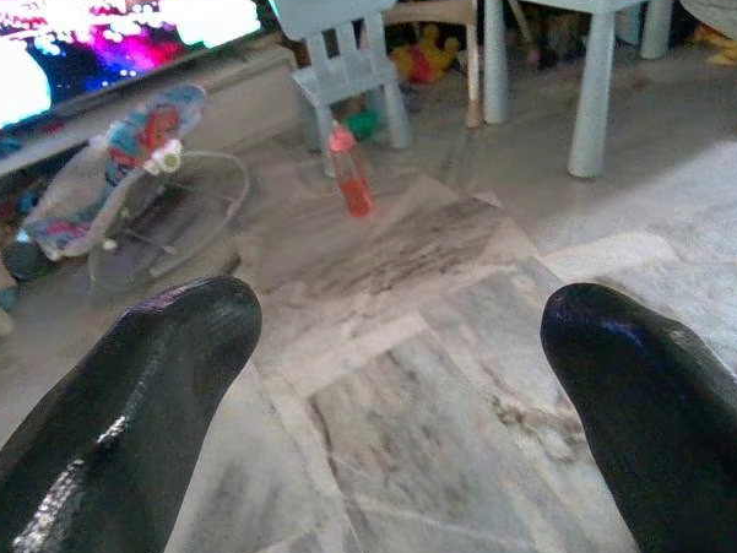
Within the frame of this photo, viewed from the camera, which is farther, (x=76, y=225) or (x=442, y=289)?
(x=76, y=225)

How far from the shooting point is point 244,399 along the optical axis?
1.052 metres

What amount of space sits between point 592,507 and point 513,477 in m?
0.122

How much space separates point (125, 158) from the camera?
5.139 ft

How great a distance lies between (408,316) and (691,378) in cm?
105.7

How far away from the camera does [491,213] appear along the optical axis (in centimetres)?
132.6

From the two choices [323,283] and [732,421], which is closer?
[732,421]

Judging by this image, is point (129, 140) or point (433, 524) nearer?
point (433, 524)

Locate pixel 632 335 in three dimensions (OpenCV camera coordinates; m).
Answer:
(0.040, 0.009, 0.077)

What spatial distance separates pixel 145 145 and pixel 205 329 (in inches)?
67.20

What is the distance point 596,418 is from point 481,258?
3.767ft

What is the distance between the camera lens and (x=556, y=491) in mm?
793

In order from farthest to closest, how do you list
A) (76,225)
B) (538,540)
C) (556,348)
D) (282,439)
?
(76,225) → (282,439) → (538,540) → (556,348)

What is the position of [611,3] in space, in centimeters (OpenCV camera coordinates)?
(52.6, -59.3, 108.4)

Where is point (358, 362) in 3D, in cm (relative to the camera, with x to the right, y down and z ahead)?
(-2.1, 18.1, 105.7)

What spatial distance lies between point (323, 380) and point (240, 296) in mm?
975

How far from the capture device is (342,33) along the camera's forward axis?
4.615 feet

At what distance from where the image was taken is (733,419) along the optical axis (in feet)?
0.200

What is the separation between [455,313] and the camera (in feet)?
3.600

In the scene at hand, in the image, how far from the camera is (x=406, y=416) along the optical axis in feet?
3.087

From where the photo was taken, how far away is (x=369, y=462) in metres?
0.890

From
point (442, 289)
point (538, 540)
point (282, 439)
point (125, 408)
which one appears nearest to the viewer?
point (125, 408)

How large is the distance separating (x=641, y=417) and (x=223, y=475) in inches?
38.55
